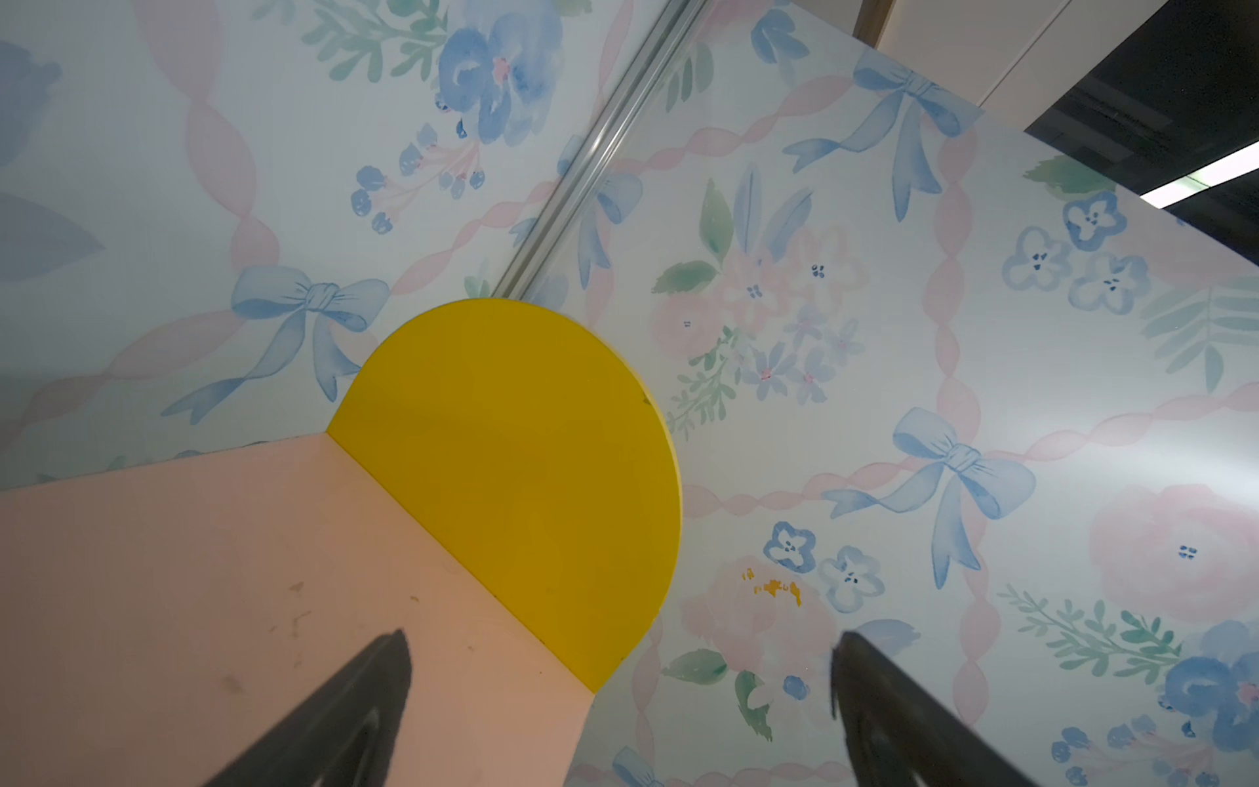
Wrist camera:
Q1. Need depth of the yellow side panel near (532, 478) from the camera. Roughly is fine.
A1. Approximately 22 centimetres.

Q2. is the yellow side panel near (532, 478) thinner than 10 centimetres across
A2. No.

